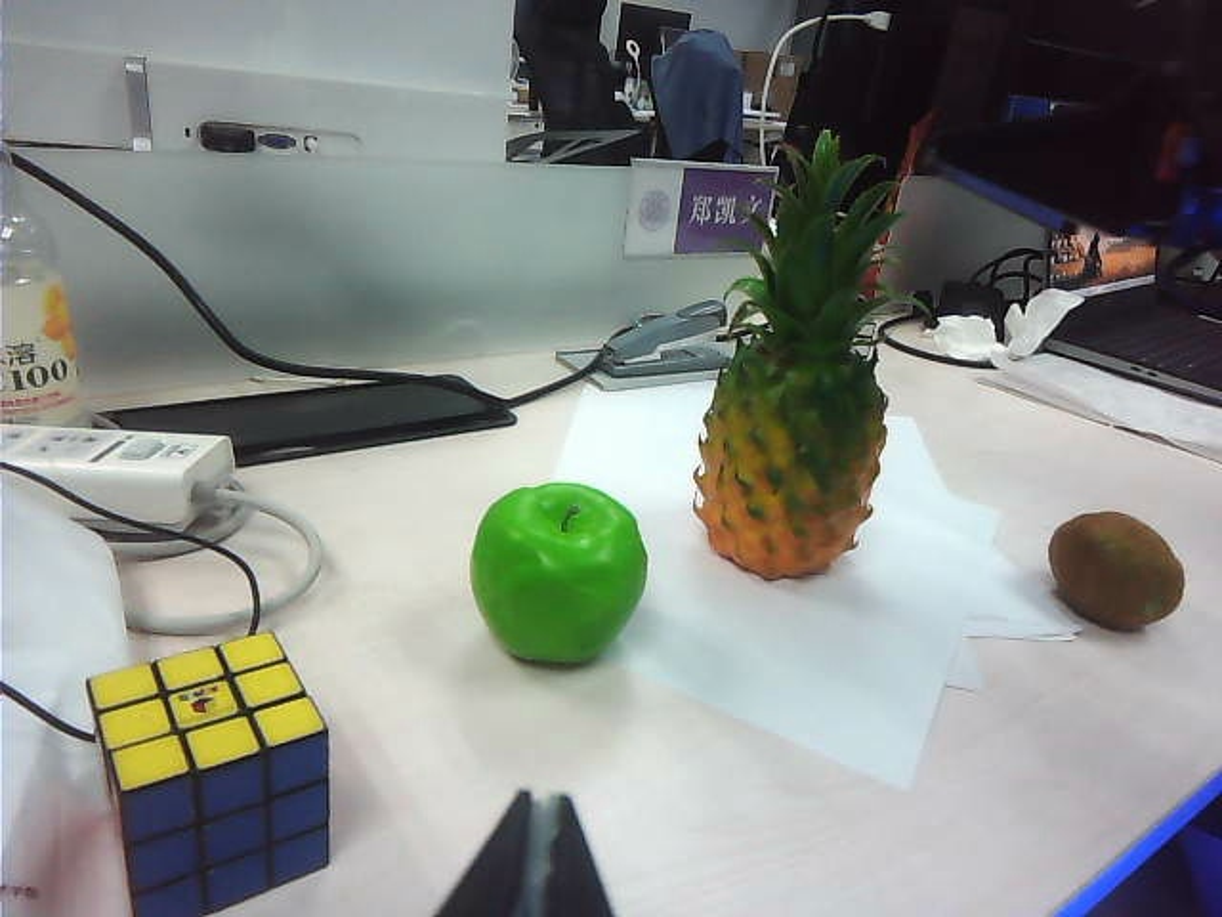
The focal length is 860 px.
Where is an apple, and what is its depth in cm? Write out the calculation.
Location: (558, 554)
Edges: (558, 484), (558, 661)
Size in the image = 661 - 484 = 177 px
Physical size ≈ 7.9 cm
Depth = focal length × physical size / size in the image = 860 × 7.9 / 177 = 38.4 cm
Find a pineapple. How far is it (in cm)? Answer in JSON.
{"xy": [795, 434], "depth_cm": 42.9}
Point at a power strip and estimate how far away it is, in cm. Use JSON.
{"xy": [146, 476], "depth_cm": 42.6}
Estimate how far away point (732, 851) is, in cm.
31.0
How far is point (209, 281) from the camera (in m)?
0.63
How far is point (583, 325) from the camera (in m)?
0.83
